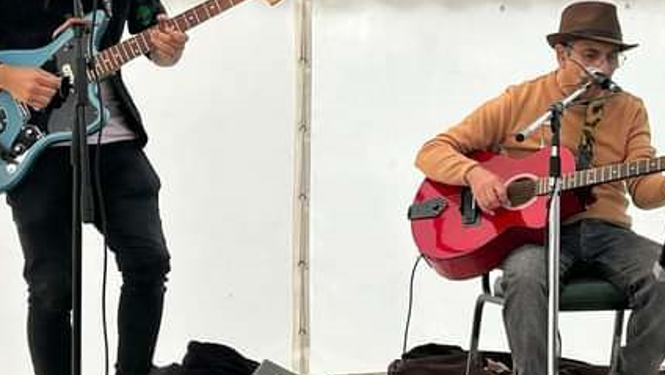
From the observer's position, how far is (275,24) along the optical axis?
422cm

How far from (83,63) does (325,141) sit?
2.18 m

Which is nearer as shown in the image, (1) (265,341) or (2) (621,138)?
(2) (621,138)

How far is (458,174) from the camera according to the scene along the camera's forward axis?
10.8ft

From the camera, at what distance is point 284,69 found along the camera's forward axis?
13.9ft

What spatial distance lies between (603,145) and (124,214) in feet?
4.71

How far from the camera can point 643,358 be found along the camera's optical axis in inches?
124

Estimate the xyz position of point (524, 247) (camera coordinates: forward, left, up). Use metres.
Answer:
(3.24, -0.54, -0.17)

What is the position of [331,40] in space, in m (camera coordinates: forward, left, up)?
(4.29, 0.00, 0.56)

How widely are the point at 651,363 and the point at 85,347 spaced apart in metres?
2.05

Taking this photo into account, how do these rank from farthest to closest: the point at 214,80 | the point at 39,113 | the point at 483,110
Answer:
the point at 214,80
the point at 483,110
the point at 39,113

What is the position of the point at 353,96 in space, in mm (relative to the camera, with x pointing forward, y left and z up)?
(4315, -80, 347)

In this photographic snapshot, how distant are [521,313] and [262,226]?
4.60 ft

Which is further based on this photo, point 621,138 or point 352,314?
point 352,314

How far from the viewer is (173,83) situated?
416 centimetres

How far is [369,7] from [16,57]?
68.8 inches

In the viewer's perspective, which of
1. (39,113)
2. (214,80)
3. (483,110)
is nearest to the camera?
(39,113)

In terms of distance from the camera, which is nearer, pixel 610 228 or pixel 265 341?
pixel 610 228

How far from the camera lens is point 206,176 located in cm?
420

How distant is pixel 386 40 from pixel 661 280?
5.22 feet

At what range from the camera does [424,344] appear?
434 centimetres

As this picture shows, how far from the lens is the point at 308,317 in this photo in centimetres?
428

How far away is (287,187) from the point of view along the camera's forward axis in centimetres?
426
